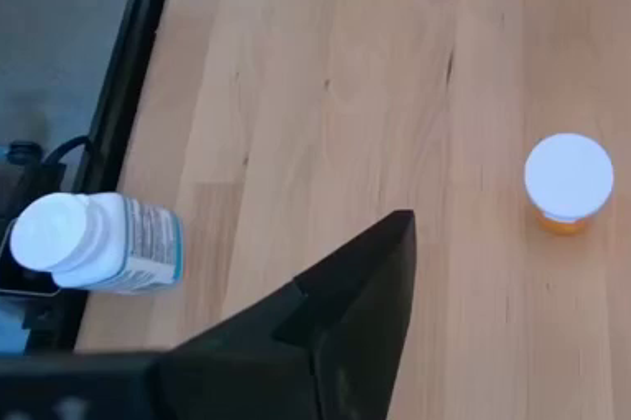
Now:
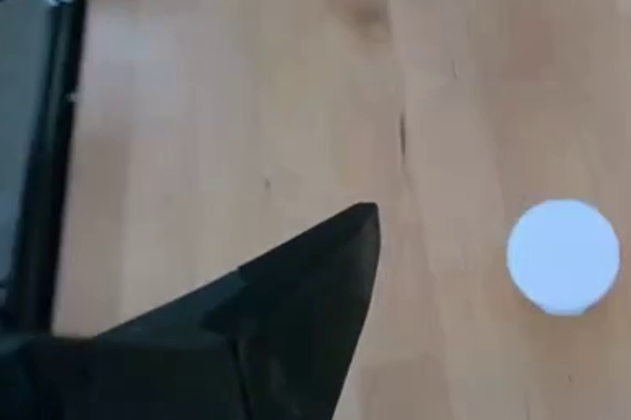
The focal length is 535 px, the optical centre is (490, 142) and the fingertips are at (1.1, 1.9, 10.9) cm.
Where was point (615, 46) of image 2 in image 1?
out of view
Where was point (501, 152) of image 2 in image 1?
[530, 95]
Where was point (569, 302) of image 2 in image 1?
[565, 212]
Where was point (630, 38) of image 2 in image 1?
out of view
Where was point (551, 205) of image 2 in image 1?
[565, 136]
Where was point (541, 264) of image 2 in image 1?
[551, 176]
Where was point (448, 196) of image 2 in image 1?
[479, 123]
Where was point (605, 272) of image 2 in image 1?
[600, 192]
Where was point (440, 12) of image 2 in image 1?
out of view
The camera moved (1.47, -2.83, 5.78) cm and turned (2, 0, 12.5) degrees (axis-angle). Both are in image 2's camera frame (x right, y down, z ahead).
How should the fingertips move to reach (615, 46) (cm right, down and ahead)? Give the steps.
In image 1: out of view, so can't triangulate
Estimated depth ≈ 31.9 cm
Right of the camera = (x − centre x) × depth / focal length = (615 − 490) × 31.9 / 535 = 7.5 cm
Down from the camera = (y − centre y) × depth / focal length = (46 − 142) × 31.9 / 535 = -5.7 cm
Offset = (right, down, depth) − fingertips = (7.5, -5.7, 31.9) − (1.1, 1.9, 10.9) = (6.4, -7.6, 21.0) cm
Between the fingers? no
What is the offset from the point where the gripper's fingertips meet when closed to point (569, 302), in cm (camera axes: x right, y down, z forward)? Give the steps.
In image 1: (565, 212)
Lens distortion: small
Corrected for the turn = (565, 212) rotated by (-2, 0, -12.5) degrees = (581, 213)
Parallax in y = 213 − 302 = -89 px
Pixels from centre = 213 − 142 = 71 px
Depth = (focal length × move down − pixels from centre × move ahead) / parallax = (535 × (-2.83) − 71 × 5.78) / (-89) = (-1514.05 − 410.38) / (-89) = -1924.43 / (-89) = 21.6 cm
Right of the camera = (x − centre x) × depth / focal length = (569 − 490) × 21.6 / 535 = 3.2 cm
Down from the camera = (y − centre y) × depth / focal length = (302 − 142) × 21.6 / 535 = 6.5 cm
Offset = (right, down, depth) − fingertips = (3.2, 6.5, 21.6) − (1.1, 1.9, 10.9) = (2.1, 4.6, 10.7) cm
Between the fingers? no
